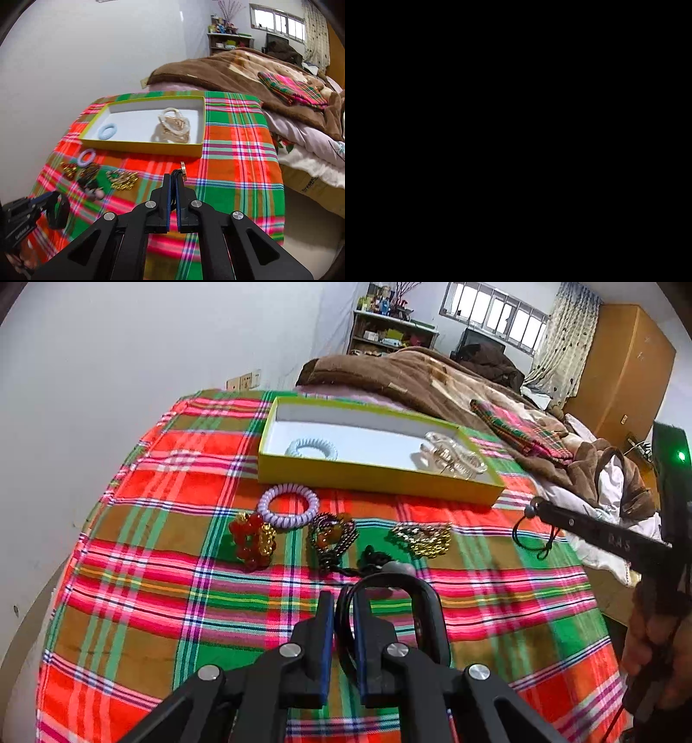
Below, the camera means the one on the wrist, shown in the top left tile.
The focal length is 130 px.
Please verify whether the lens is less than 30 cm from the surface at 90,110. No
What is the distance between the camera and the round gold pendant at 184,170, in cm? 12.7 cm
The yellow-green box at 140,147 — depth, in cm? 22.5 cm
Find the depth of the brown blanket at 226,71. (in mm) 495 mm
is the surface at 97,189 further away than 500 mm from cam No
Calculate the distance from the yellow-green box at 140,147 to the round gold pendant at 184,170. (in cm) 12.0 cm
